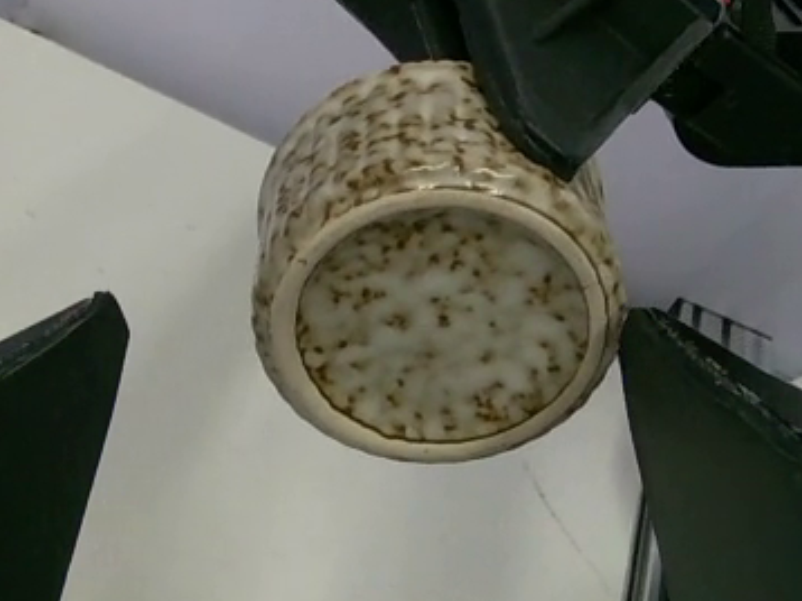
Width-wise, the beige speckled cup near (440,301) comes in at 60mm.
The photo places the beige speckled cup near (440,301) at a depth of 148mm.
